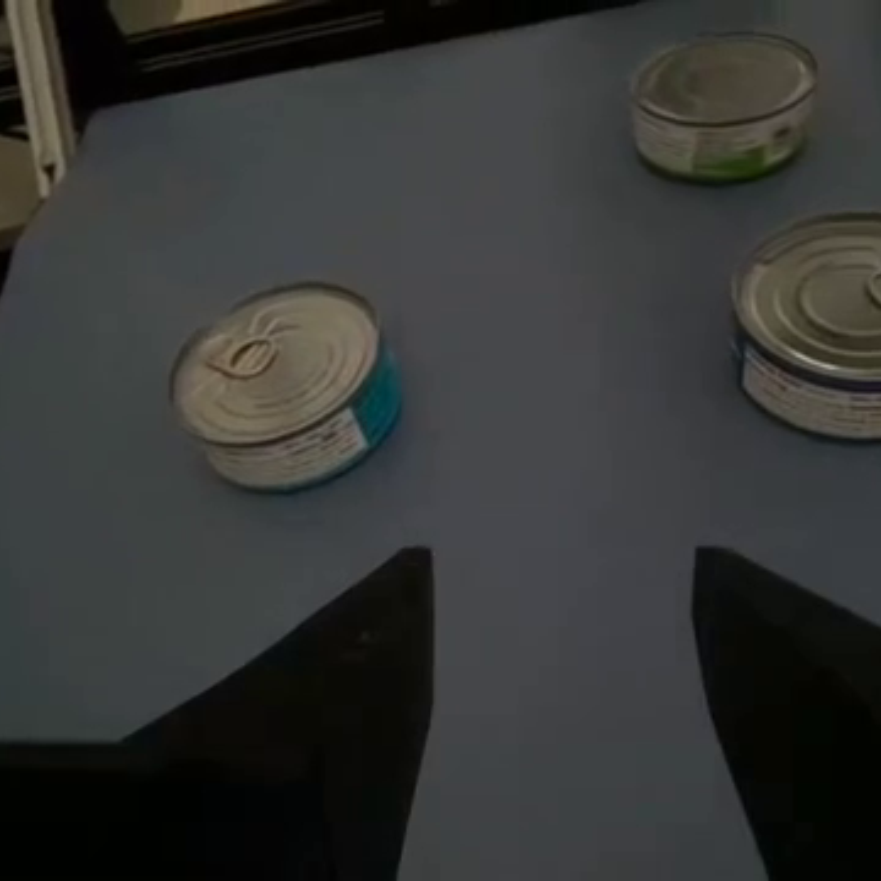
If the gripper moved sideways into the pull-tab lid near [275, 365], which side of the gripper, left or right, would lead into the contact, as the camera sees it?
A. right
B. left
B
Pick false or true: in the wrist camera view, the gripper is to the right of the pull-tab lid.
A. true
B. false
A
